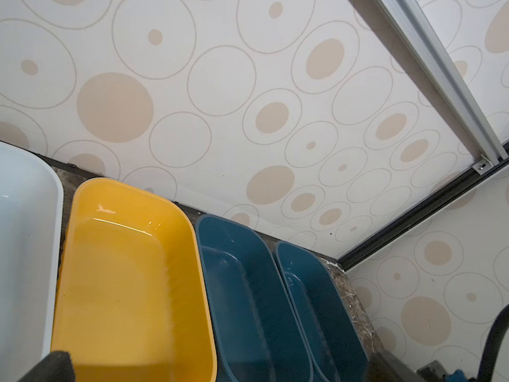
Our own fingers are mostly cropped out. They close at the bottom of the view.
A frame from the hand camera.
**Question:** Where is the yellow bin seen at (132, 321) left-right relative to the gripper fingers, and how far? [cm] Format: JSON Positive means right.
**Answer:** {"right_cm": -9.8}

